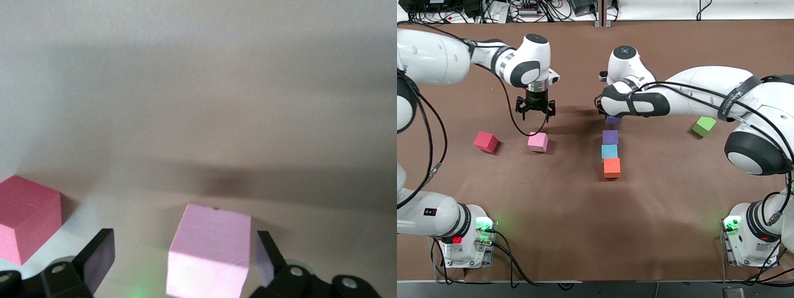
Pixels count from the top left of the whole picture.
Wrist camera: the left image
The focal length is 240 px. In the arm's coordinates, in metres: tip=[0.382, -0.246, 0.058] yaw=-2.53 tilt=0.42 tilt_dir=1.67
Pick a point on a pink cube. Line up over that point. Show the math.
Pink cube: at (211, 254)
Where the gripper would land: (204, 189)
Offset right in the image ≈ 0.016 m
Offset up in the image ≈ -0.023 m
Image right, in the arm's axes = (cos(yaw), sin(yaw)) = (cos(-2.53), sin(-2.53)) = (-0.819, -0.574)
Image up, in the arm's axes = (-sin(yaw), cos(yaw)) = (0.574, -0.819)
Move = offset right × image right + offset up × image up = 0.016 × (-0.819, -0.574) + (-0.023) × (0.574, -0.819) = (-0.026, 0.010) m
Target = tip + move = (0.382, -0.246) + (-0.026, 0.010) = (0.356, -0.236) m
Length of the move = √((-0.026)² + 0.010²) = 0.028 m
Lined up already (within 0.02 m)? 0.028 ≥ 0.02, so no
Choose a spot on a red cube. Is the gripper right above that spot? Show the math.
Red cube: at (27, 213)
Where the gripper would land: (204, 189)
Offset right in the image ≈ -0.171 m
Offset up in the image ≈ -0.028 m
Image right, in the arm's axes = (cos(yaw), sin(yaw)) = (cos(-2.53), sin(-2.53)) = (-0.819, -0.574)
Image up, in the arm's axes = (-sin(yaw), cos(yaw)) = (0.574, -0.819)
Move = offset right × image right + offset up × image up = -0.171 × (-0.819, -0.574) + (-0.028) × (0.574, -0.819) = (0.124, 0.121) m
Target = tip + move = (0.382, -0.246) + (0.124, 0.121) = (0.506, -0.125) m
Length of the move = √(0.124² + 0.121²) = 0.173 m
Lined up (within 0.02 m)? 0.173 ≥ 0.02, so no
